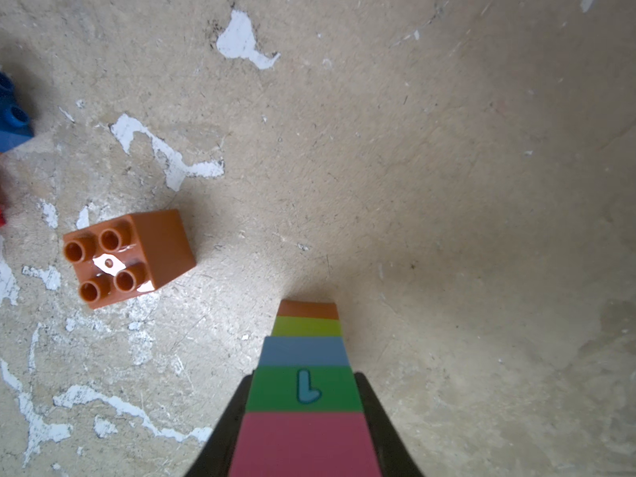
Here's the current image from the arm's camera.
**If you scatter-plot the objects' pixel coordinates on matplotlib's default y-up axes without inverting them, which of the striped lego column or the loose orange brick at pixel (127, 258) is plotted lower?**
the loose orange brick

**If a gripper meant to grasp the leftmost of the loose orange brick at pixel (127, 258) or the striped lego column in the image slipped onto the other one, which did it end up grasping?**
the striped lego column

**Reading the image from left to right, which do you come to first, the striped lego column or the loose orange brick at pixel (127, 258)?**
the loose orange brick

